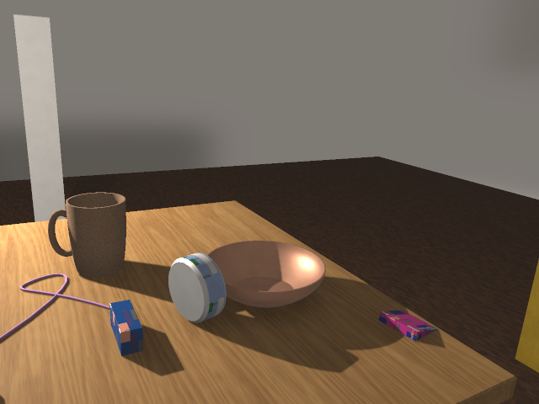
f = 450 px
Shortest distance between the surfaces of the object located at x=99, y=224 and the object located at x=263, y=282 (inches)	5.5
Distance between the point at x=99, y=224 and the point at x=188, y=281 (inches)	7.4
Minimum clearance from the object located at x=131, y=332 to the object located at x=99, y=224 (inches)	5.4
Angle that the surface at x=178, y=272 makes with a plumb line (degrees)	0
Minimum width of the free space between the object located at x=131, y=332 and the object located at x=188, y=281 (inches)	2.1
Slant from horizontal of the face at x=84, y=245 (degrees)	86
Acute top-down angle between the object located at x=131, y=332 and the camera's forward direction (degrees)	29
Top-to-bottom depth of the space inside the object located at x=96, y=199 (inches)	4.2
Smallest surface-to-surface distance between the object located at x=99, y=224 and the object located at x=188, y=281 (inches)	5.4
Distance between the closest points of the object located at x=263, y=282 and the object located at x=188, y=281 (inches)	0.3
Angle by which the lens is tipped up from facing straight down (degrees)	74
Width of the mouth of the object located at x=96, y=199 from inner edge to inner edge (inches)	3.1
